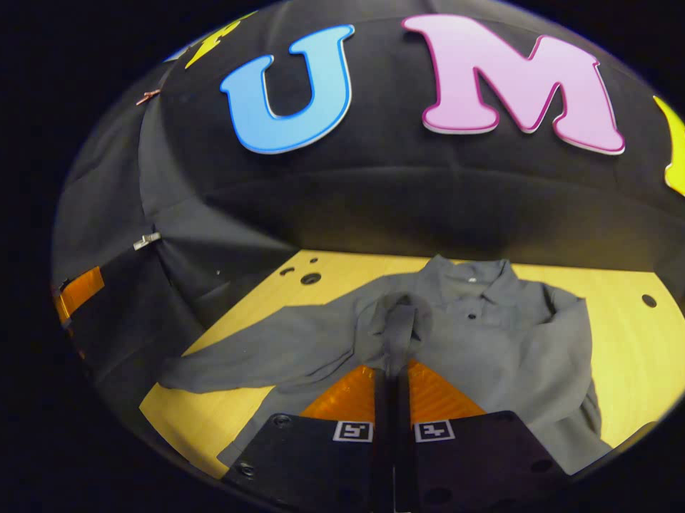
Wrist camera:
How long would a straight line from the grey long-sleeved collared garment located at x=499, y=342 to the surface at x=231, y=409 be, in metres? 0.43 m.
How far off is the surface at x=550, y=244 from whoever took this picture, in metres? 0.33 m.
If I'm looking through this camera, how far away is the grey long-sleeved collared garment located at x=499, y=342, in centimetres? 26 cm.
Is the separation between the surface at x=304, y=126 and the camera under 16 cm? Nope.
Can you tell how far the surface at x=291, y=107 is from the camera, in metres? 0.34 m.
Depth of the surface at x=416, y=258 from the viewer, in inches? 21 in.
